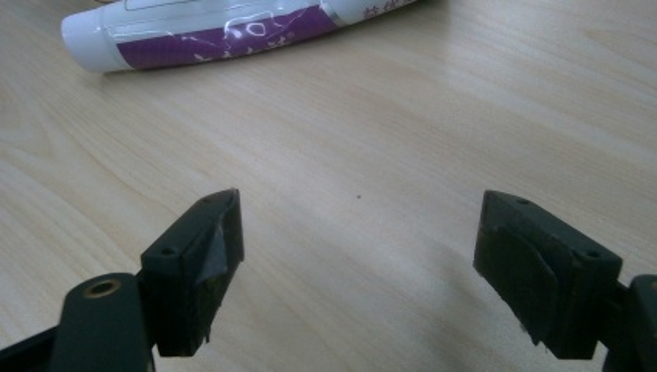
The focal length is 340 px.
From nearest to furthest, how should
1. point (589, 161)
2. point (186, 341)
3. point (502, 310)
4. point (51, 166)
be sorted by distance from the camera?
point (186, 341), point (502, 310), point (589, 161), point (51, 166)

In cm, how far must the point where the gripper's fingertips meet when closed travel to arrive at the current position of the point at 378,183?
2.8

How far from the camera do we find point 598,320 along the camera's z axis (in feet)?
0.209

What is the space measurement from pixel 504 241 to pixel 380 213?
0.179 ft

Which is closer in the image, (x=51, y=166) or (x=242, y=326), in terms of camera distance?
(x=242, y=326)

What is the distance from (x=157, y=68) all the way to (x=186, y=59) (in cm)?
2.3

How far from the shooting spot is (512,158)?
136 millimetres

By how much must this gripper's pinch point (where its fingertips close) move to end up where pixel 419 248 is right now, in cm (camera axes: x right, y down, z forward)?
(2.5, 1.7, 1.1)

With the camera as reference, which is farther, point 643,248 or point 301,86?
point 301,86

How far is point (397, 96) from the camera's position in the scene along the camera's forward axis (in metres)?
0.155

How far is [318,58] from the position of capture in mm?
170

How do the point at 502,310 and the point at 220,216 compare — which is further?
the point at 502,310

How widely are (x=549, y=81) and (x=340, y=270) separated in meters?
0.127

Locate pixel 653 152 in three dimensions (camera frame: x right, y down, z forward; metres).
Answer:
(0.128, -0.013, 0.132)

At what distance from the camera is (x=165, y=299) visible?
0.063 metres

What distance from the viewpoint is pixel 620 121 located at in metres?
0.139

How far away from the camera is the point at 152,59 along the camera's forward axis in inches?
6.45

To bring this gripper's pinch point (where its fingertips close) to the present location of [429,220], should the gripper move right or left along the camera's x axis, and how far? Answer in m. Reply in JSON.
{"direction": "right", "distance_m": 0.030}

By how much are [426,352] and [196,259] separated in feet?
0.268

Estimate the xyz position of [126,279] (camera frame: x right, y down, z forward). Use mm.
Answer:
(-37, 17, 62)

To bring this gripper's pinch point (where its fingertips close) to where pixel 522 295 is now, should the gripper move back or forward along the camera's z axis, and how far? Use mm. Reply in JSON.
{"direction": "back", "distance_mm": 37}

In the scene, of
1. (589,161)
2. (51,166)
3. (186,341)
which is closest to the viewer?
(186,341)

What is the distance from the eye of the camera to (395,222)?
128 millimetres

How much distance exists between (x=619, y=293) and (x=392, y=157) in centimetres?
8.9

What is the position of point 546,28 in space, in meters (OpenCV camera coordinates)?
(0.108, -0.078, 0.166)

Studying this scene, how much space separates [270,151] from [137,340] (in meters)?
0.107

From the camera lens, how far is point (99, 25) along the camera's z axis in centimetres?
15.4
